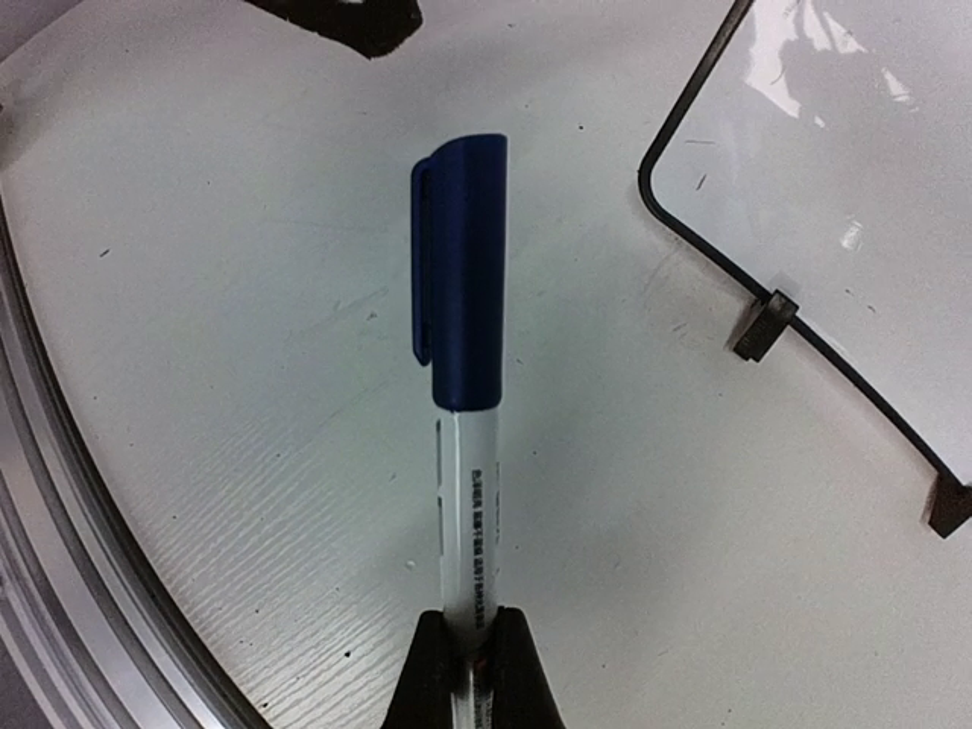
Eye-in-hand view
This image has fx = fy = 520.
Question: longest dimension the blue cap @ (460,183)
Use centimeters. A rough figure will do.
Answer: 4 cm.

